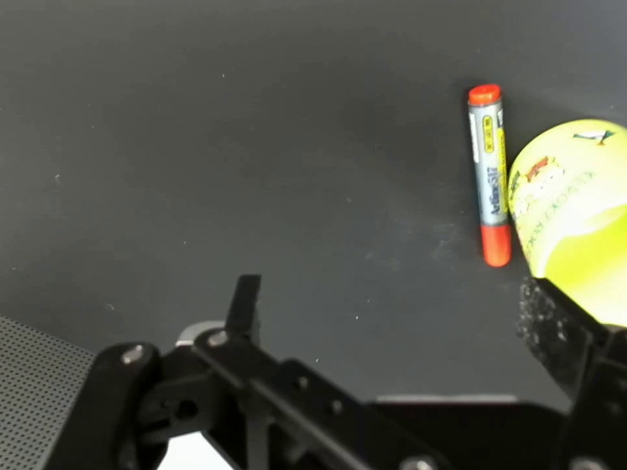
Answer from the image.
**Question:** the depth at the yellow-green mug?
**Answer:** 0.241 m

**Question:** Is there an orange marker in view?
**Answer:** yes

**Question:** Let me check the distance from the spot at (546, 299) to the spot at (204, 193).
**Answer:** 0.275 m

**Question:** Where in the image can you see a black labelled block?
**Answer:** I don't see any black labelled block in this image.

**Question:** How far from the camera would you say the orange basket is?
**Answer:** I don't see an orange basket.

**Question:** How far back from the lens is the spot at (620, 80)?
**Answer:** 0.284 m

